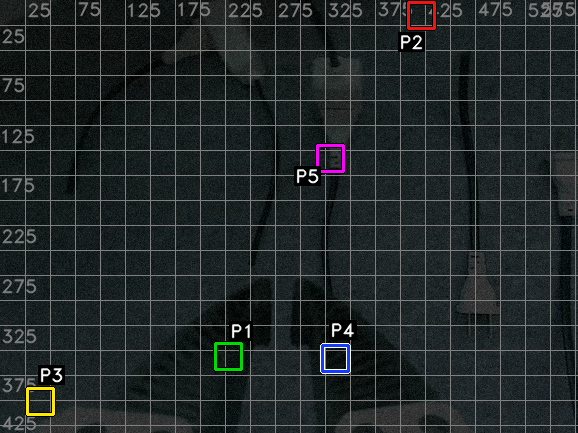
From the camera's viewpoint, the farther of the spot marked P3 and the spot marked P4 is the spot marked P3.
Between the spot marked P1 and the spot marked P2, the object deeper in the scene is the spot marked P2.
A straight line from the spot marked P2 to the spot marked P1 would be 27.1 centimeters long.
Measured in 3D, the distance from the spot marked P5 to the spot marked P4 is 18.9 centimeters.
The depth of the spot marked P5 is 27.0 centimeters.
